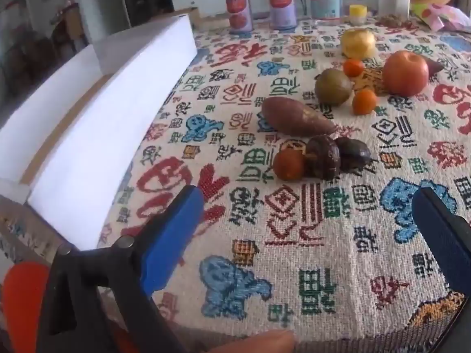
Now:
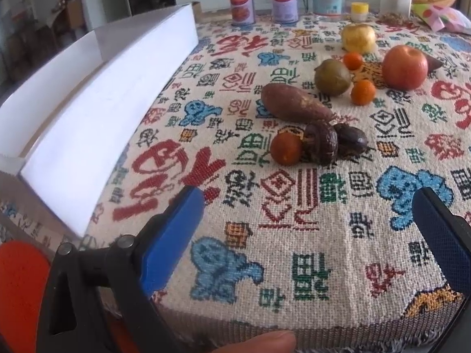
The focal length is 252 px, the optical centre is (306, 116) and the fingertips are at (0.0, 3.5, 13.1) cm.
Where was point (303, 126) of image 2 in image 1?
[305, 140]
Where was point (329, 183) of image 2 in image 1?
[332, 198]
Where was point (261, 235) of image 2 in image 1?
[267, 252]
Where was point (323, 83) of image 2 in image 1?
[323, 93]
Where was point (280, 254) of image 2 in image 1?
[287, 271]
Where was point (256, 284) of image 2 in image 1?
[264, 300]
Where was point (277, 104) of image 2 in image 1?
[278, 118]
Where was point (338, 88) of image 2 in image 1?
[339, 98]
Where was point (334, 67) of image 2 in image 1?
[334, 77]
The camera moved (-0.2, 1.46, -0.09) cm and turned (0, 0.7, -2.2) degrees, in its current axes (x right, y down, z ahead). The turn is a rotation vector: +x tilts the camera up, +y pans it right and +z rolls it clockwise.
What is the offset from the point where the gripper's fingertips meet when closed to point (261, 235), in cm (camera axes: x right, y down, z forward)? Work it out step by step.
Same point in image 1: (267, 252)
Lens distortion: too large to triangulate
Depth ≈ 18.2 cm
Right of the camera ≈ -3.6 cm
Down from the camera ≈ 9.5 cm
From the fingertips = (right, down, depth) - fingertips = (-3.6, 9.5, 18.2) - (0.0, 3.5, 13.1) = (-3.6, 6.0, 5.1) cm
Would closing now pinch that exact spot? no
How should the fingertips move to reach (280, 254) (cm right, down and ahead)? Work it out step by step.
Same point in image 1: (287, 271)
Lens distortion: too large to triangulate
Depth ≈ 16.9 cm
Right of the camera ≈ -1.9 cm
Down from the camera ≈ 10.4 cm
From the fingertips = (right, down, depth) - fingertips = (-1.9, 10.4, 16.9) - (0.0, 3.5, 13.1) = (-1.9, 6.9, 3.8) cm
Would closing now pinch that exact spot? no
